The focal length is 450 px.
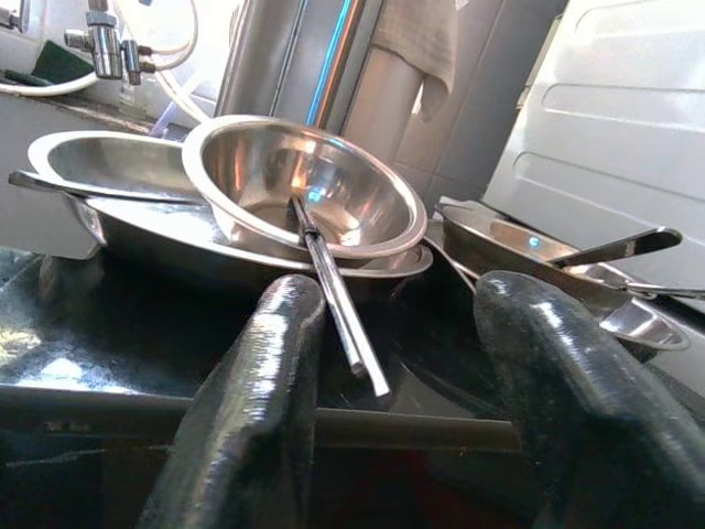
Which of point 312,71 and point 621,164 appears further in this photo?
point 621,164

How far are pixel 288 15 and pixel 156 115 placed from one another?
28.3 cm

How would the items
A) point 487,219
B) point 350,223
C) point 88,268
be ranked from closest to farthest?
point 88,268, point 350,223, point 487,219

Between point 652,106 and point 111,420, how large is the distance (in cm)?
51.1

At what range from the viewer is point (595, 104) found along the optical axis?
1.582ft

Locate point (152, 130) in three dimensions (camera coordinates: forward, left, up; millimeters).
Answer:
(502, 224, 147)

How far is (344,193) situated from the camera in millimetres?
261

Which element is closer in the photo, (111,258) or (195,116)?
(111,258)

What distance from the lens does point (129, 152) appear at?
0.265m

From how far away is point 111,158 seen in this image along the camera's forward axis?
25.2cm

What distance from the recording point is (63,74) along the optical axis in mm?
530

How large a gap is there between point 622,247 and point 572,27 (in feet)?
1.526

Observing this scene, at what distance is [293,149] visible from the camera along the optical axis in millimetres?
255

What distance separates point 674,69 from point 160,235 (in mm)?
488

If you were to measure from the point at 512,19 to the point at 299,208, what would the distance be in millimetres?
654

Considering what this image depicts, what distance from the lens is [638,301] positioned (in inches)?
10.97

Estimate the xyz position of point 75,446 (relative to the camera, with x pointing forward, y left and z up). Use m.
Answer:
(0.122, 0.076, -0.052)

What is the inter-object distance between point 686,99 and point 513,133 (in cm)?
20.8

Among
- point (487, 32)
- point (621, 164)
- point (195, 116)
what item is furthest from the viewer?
point (487, 32)

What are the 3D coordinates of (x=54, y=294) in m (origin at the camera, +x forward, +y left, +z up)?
(0.158, 0.106, -0.013)

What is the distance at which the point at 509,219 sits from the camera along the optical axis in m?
0.563

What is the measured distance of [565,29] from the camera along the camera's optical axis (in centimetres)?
54.6

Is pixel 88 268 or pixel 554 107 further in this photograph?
pixel 554 107
